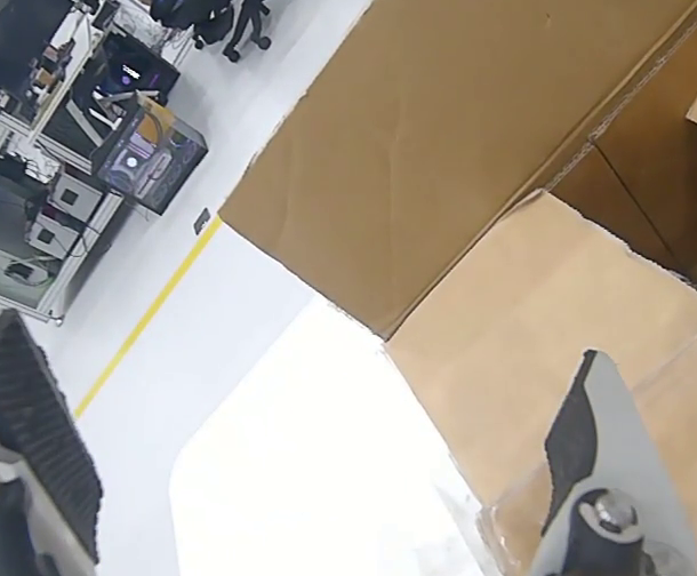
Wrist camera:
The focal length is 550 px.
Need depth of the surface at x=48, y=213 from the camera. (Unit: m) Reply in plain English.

3.1m, roughly.

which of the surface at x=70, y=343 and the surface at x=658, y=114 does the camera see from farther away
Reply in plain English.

Probably the surface at x=70, y=343.

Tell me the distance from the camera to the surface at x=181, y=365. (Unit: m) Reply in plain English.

It's roughly 2.1m from the lens.

